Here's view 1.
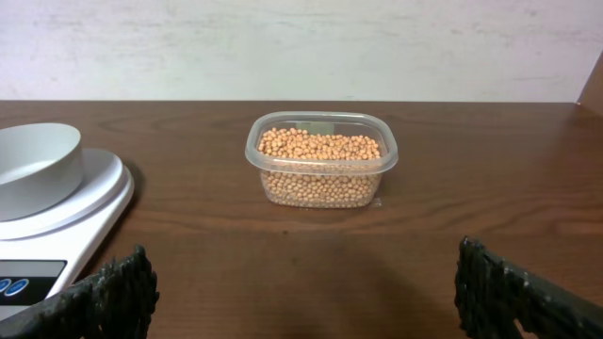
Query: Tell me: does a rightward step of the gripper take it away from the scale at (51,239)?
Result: Yep
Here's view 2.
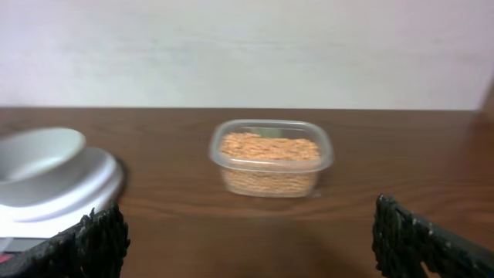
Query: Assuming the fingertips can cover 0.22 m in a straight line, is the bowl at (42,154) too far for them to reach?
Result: Yep
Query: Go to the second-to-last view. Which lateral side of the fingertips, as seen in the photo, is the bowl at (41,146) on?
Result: Left
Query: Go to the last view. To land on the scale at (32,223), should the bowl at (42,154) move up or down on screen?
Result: Down
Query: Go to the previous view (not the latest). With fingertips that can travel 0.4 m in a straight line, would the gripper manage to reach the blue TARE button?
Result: Yep
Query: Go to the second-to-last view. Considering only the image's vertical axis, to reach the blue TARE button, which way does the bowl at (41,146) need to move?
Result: Down
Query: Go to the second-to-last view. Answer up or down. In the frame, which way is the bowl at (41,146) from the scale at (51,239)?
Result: Up
